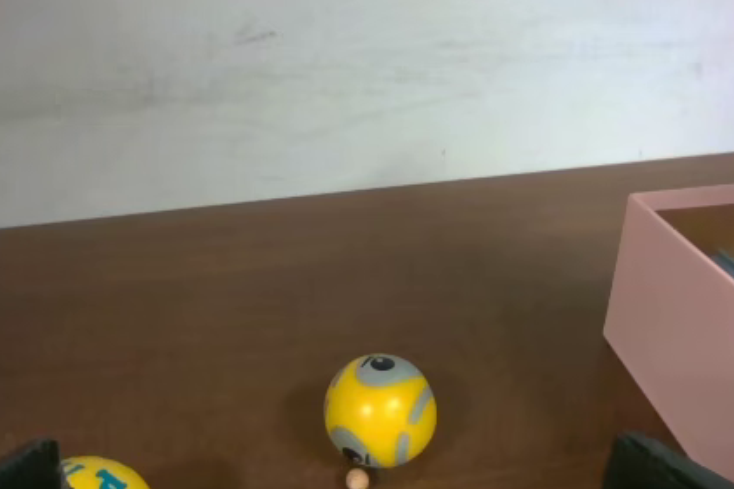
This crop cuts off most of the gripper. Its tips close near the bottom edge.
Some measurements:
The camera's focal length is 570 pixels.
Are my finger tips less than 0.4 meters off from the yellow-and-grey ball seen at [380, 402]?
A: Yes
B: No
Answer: A
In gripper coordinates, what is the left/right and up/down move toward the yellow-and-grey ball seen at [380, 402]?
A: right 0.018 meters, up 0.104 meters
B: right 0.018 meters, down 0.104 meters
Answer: B
